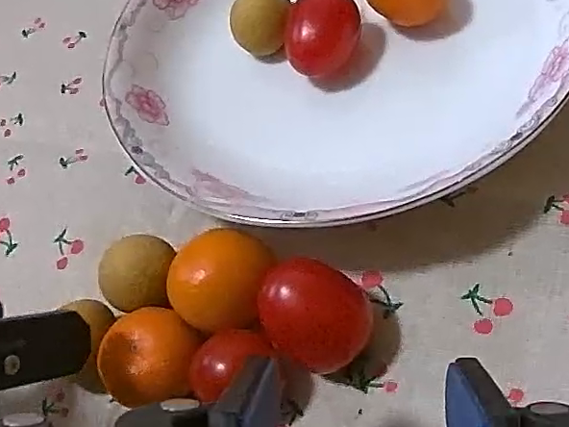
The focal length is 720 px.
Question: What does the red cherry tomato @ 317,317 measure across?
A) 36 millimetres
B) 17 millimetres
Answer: A

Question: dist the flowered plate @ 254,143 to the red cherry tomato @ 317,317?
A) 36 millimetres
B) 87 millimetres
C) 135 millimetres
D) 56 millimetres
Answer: B

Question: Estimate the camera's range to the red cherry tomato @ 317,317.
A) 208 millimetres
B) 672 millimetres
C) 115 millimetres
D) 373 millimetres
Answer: A

